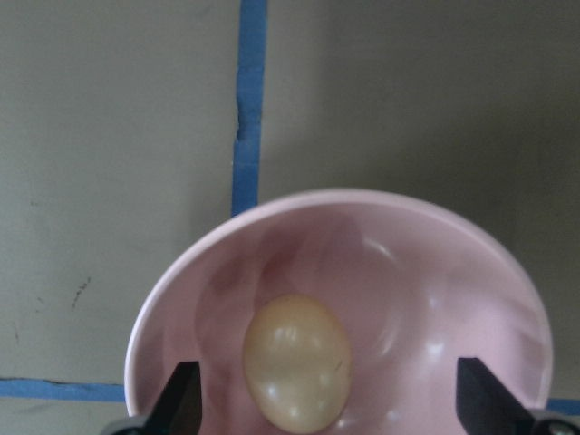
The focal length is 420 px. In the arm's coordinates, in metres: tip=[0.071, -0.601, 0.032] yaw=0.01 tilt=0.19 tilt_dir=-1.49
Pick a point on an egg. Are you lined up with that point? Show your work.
Egg: pixel (296, 346)
Where the gripper would land: (324, 369)
Gap right in the picture: about -0.011 m
Gap up in the picture: about 0.010 m
Picture right, in the arm's axes = (cos(yaw), sin(yaw)) = (cos(0.01), sin(0.01)) = (1.000, 0.010)
Picture up, in the arm's axes = (-sin(yaw), cos(yaw)) = (-0.010, 1.000)
Move = gap right * picture right + gap up * picture up = -0.011 * (1.000, 0.010) + 0.010 * (-0.010, 1.000) = (-0.011, 0.010) m
Goal = tip + move = (0.071, -0.601) + (-0.011, 0.010) = (0.060, -0.591) m
Length of the move = sqrt((-0.011)^2 + 0.010^2) = 0.015 m
Lined up (within 0.02 m)? 0.015 < 0.02, so yes
